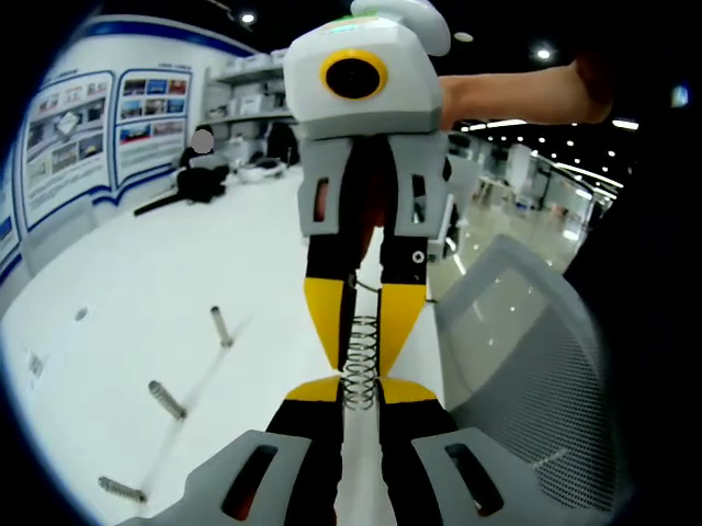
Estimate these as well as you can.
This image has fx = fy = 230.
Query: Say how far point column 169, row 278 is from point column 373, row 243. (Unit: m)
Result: 0.440 m.
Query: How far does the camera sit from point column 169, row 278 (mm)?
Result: 327 mm.
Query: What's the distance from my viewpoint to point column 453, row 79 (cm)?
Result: 14.6 cm.
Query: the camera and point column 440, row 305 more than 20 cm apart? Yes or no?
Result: Yes.
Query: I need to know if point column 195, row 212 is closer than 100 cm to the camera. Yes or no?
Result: Yes.
